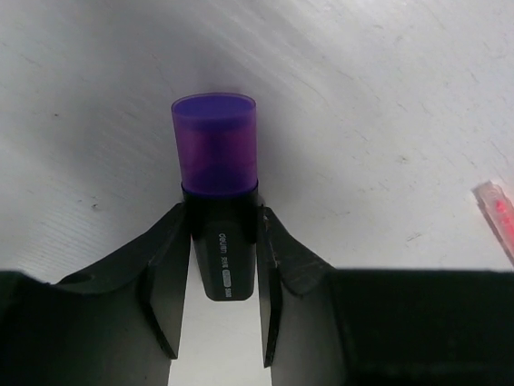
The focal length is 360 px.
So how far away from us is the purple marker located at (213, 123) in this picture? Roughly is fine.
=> 11 cm
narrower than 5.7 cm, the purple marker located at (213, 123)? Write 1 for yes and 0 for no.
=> 1
